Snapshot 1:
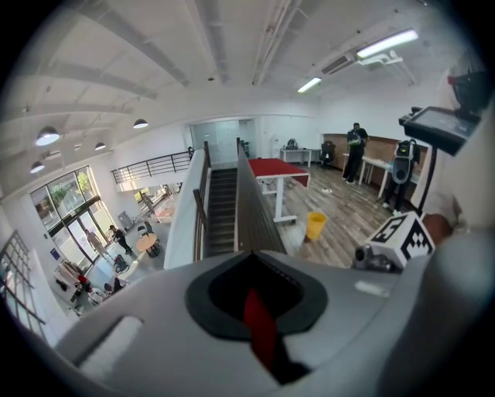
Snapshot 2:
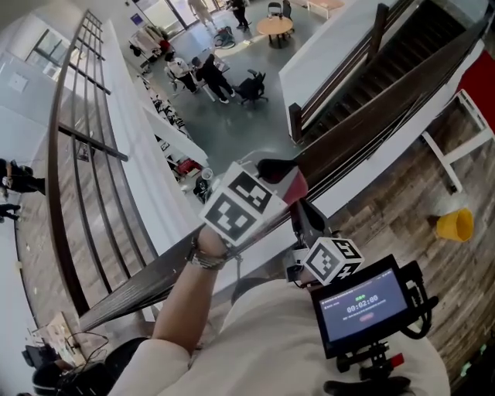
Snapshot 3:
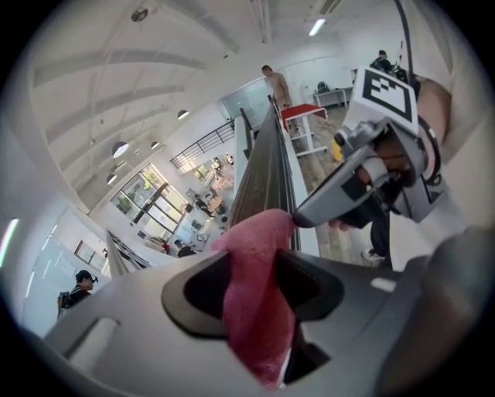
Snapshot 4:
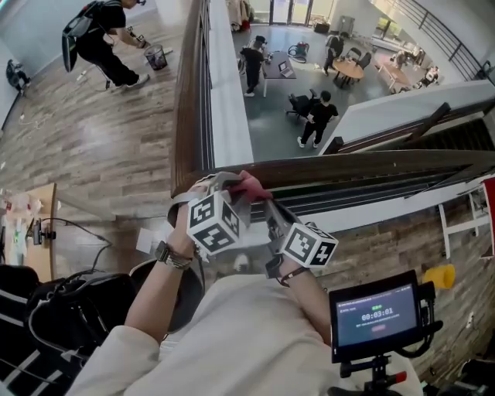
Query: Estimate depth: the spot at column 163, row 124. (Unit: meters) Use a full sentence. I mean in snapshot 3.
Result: The spot at column 163, row 124 lies at roughly 4.31 m from the camera.
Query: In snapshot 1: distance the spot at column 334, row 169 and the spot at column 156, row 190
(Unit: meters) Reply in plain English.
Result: Straight-line distance, the spot at column 334, row 169 to the spot at column 156, row 190: 10.21 m.
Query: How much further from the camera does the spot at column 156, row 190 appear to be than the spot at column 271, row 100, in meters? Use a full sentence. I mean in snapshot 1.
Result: The depth offset of the spot at column 156, row 190 relative to the spot at column 271, row 100 is 3.49 m.
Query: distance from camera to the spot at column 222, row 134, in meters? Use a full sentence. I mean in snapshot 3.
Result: The camera sees the spot at column 222, row 134 at a depth of 4.82 m.
